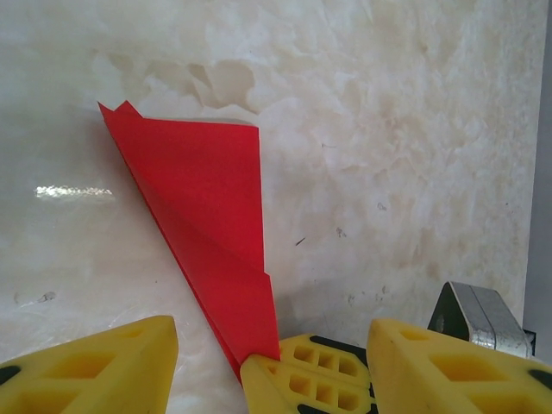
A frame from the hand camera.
### the 3d offset from hand to the red paper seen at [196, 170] in hand frame
No need to be exact.
Move the gripper 1 in to the left, 1 in up and 3 in forward.

